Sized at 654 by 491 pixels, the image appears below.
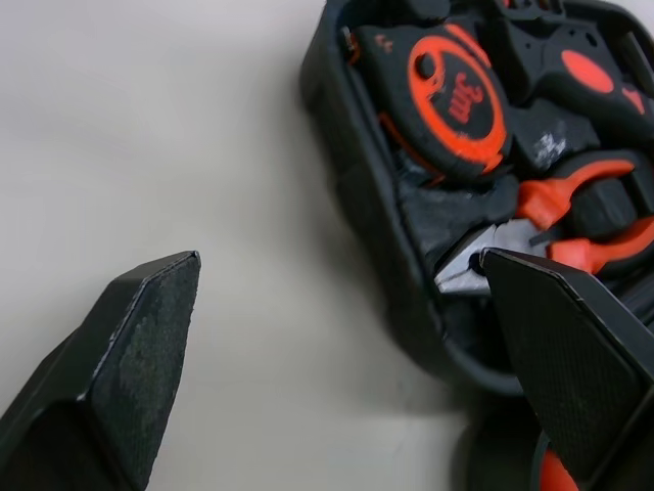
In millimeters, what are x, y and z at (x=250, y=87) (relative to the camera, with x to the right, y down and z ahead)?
(-27, -55, 140)

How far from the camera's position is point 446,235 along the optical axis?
0.12 metres

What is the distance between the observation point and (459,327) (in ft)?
0.38

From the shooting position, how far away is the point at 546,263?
0.257ft

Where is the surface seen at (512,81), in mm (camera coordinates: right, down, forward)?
(72, -64, 155)

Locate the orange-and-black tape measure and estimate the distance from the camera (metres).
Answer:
(450,97), 0.134 metres

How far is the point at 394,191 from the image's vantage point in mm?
121

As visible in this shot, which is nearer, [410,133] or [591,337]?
[591,337]

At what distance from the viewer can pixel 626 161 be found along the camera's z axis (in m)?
0.17

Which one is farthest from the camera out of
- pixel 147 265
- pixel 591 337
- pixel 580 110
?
pixel 580 110

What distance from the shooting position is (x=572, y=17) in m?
0.19

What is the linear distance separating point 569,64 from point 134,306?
189mm

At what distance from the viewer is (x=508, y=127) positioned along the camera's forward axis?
5.65 inches

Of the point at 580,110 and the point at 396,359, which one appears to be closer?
the point at 396,359

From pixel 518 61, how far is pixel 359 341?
4.81 inches

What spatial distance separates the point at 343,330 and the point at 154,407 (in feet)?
0.20

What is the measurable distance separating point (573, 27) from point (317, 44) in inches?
5.22

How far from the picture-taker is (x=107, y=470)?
0.06 m
